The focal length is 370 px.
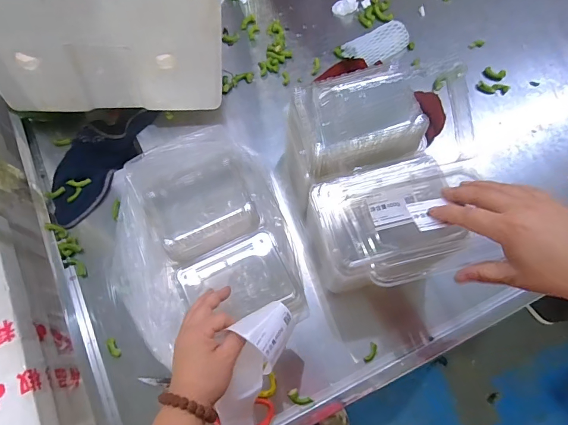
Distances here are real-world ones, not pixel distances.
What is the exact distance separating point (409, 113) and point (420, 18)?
403mm

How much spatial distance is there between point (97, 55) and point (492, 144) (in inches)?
26.14

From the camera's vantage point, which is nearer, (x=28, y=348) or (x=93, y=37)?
(x=93, y=37)

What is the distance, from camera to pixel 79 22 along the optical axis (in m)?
0.476

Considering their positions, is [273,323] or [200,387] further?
[273,323]

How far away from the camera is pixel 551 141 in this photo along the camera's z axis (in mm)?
680

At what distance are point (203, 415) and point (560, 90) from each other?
80.0 cm

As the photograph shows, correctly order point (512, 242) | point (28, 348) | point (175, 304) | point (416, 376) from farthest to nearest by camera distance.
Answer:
point (416, 376), point (28, 348), point (175, 304), point (512, 242)

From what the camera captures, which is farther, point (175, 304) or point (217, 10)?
point (175, 304)

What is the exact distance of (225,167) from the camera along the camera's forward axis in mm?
584

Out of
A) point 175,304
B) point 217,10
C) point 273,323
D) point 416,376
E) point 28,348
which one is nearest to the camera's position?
point 273,323

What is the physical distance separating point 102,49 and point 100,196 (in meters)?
0.241

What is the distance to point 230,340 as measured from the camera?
404 millimetres

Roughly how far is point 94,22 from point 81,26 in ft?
0.066

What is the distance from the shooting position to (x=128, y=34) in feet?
1.621

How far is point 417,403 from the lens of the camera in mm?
1192

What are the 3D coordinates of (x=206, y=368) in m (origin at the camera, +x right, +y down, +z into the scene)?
(-0.082, 0.162, 0.379)

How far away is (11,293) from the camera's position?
66.5cm

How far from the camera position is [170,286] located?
0.555 metres

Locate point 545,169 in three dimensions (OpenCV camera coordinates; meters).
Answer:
(0.444, -0.073, 0.657)

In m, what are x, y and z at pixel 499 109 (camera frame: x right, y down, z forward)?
(0.394, -0.190, 0.700)

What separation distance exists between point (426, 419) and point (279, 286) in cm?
94.9

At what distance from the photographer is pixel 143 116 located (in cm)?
66.9
